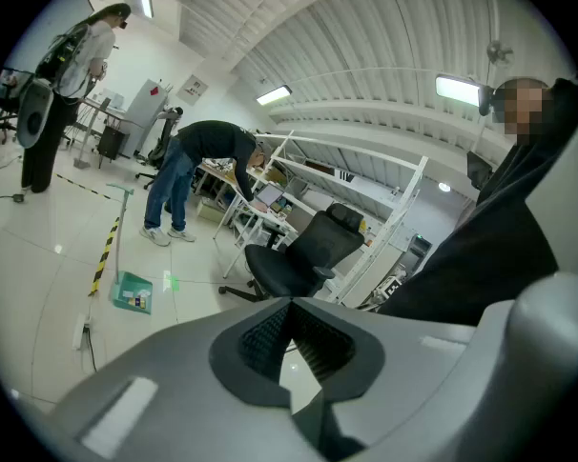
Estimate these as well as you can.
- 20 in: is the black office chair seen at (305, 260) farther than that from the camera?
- yes
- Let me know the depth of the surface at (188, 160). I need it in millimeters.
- 884 mm
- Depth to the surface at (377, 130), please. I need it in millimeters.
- 1875 mm
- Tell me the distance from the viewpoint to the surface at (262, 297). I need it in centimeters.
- 117.7 cm
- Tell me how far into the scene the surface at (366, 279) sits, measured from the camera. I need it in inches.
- 90.5 in
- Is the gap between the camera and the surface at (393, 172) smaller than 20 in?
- no
